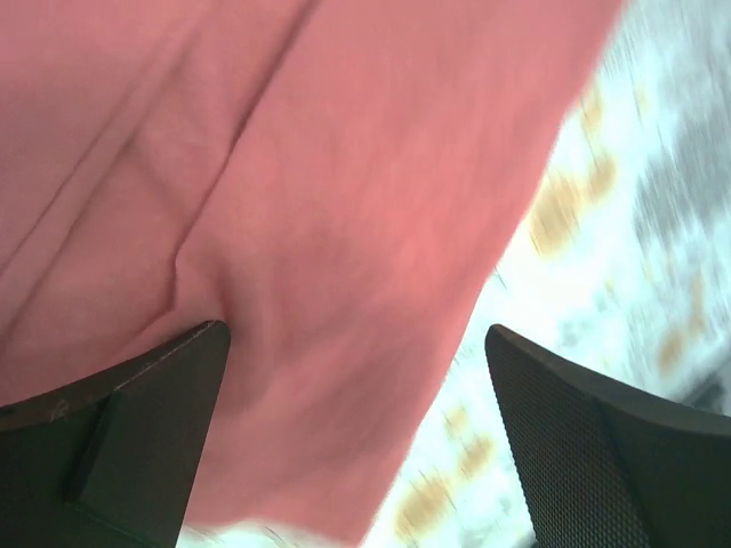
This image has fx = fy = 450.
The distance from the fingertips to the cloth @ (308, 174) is 0.056 m.
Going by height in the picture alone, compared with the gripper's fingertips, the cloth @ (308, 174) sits higher.
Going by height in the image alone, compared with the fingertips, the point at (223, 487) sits lower.
